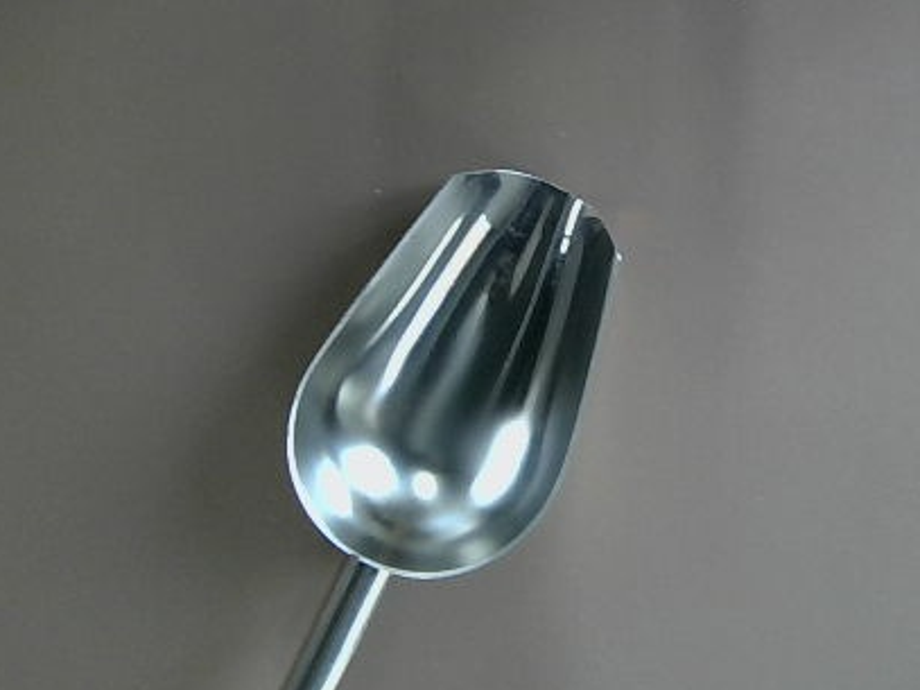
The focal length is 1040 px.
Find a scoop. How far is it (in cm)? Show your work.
Location: (432, 415)
Edge pixels: (288, 442), (537, 517)
Size in pixels = sqrt((537 - 288)**2 + (517 - 442)**2) = 260 px
Real size ~ 8.8 cm
Distance from the camera = focal length * real size / size in pixels = 1040 * 8.8 / 260 = 35.2 cm
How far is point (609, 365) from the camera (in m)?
0.396
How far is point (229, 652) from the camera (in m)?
0.404
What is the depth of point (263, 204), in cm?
39.9
